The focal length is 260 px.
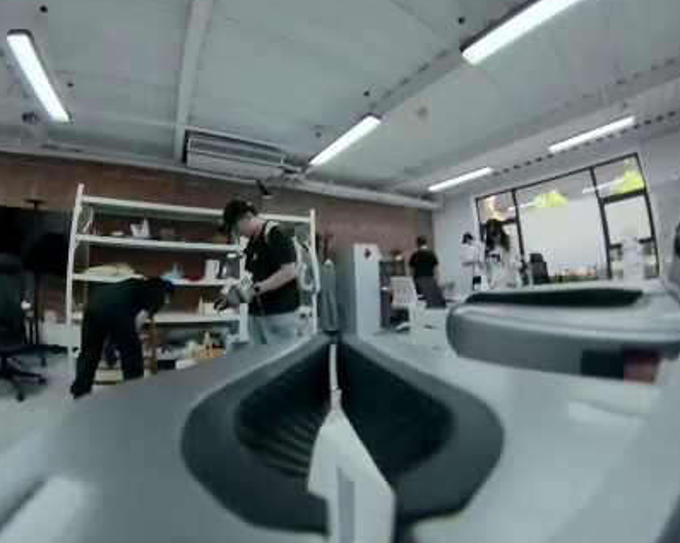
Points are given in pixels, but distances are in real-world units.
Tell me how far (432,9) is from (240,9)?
138.8 centimetres

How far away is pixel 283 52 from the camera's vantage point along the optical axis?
157.3 cm

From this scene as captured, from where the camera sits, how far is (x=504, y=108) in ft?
8.05

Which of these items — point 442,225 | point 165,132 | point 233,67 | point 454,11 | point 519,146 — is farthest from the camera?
point 442,225

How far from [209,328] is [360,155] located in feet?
11.04

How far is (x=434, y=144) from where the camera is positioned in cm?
345.1

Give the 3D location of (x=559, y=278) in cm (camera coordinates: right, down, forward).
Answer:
(400.3, 33.0, 405.5)

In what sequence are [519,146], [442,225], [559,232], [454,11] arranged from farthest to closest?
[442,225]
[559,232]
[519,146]
[454,11]

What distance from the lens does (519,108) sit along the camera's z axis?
7.942 ft

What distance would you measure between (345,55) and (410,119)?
1331 millimetres

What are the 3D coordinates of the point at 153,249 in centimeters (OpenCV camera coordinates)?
(-239.8, -18.2, 290.7)

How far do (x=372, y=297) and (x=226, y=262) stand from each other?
2.29 metres

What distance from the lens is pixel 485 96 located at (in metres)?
2.23

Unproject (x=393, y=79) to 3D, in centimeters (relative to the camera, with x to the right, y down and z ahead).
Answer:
(53.6, -180.3, 200.2)

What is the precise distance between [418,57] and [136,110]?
10.007 ft

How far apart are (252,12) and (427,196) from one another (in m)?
5.05

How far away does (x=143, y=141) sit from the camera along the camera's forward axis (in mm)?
2666

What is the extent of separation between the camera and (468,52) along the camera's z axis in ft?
4.03

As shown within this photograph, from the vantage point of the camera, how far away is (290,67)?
5.819 ft

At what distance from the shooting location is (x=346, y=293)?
4203 millimetres

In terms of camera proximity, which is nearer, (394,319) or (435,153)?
(435,153)

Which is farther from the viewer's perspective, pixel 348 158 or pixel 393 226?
pixel 393 226

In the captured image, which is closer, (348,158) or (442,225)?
(348,158)
